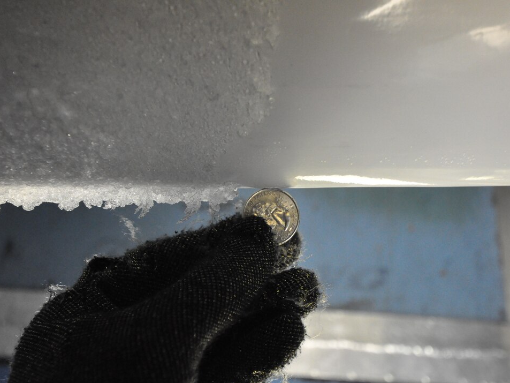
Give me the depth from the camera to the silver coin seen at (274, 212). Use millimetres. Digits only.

233

